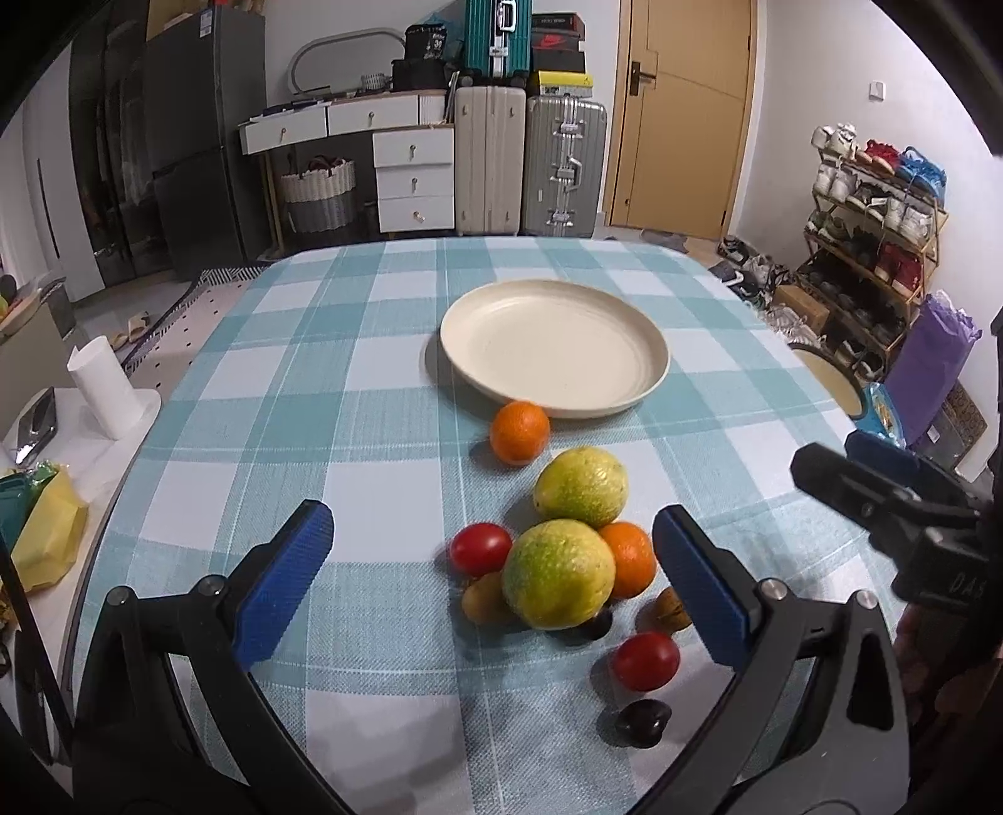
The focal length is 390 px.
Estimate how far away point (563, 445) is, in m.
0.31
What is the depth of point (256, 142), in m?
1.39
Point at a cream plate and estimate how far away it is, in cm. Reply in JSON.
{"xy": [553, 345], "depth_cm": 40.5}
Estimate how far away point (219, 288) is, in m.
1.72
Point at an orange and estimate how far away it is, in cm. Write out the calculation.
Location: (519, 432)
Opposite edges: (504, 463), (534, 403)
Apparent span = √((534 − 504)² + (463 − 403)²) = 67 px
Physical span ≈ 4.8 cm
Distance from the camera = focal length × physical span / apparent span = 390 × 4.8 / 67 = 27.9 cm
